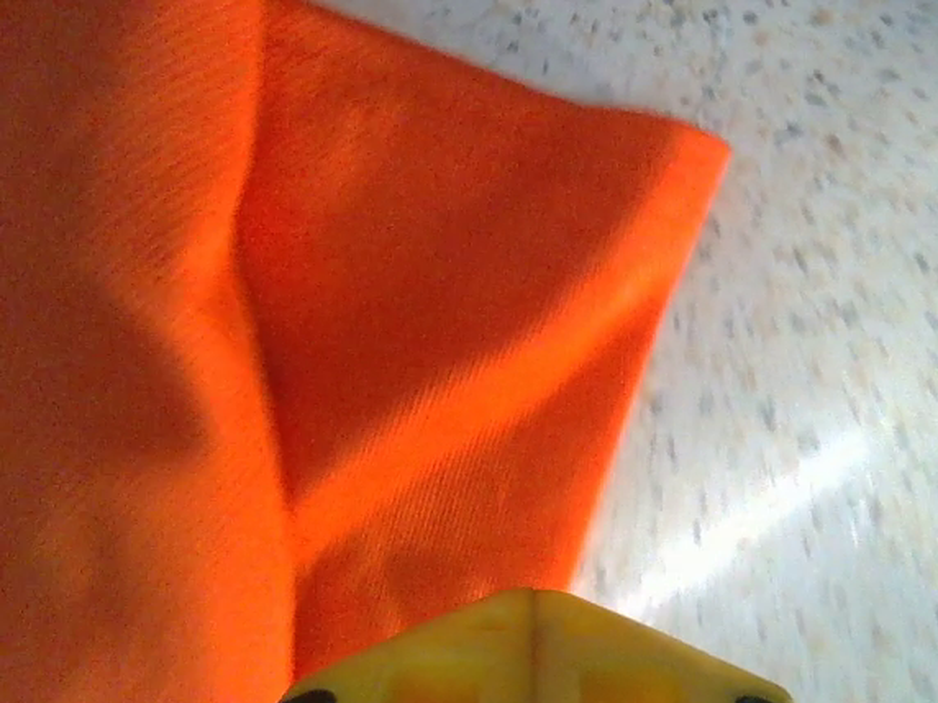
The orange fabric near <336, 282>: left or right of the hand? Answer: Confirmed: left.
How far ahead of your fingertips is the orange fabric near <336, 282>, counting only the way the gripper faces? Answer: About 0.046 meters, forward only.
How far is the orange fabric near <336, 282> from the tool's pointing line, up or down, in the wrist camera image? Answer: Offset is 0.037 meters up.
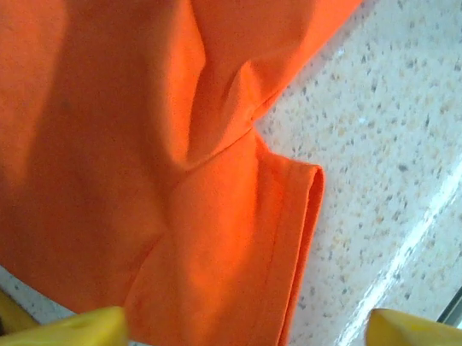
The orange t-shirt near <127, 187>: left or right of the hand? Answer: Confirmed: left.
How far ahead of your fingertips is the orange t-shirt near <127, 187>, counting only the way the gripper faces? Answer: About 0.119 meters, forward only.
